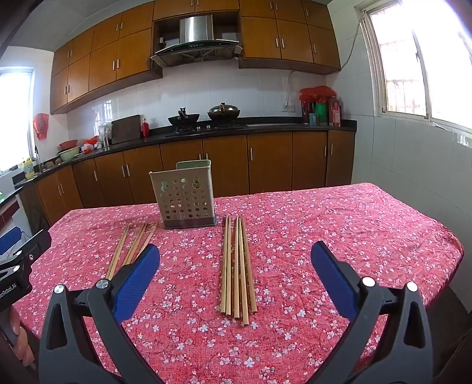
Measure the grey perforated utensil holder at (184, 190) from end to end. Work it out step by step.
True size ≈ 15.5 cm
Opposite edges: (179, 162), (185, 227)
Size in the image = √((185 - 179)² + (227 - 162)²) = 65 px
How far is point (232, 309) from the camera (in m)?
0.213
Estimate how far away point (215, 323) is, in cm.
19.2
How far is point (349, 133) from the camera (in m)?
1.541
